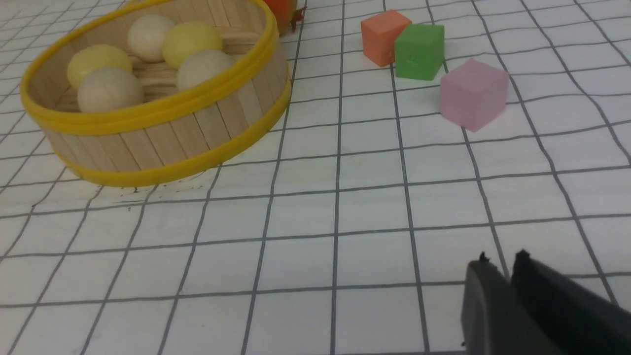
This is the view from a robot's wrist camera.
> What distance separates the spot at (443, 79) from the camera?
around 32.9 cm
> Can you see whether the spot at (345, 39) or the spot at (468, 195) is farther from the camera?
the spot at (345, 39)
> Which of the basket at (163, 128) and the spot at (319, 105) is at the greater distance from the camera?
the spot at (319, 105)
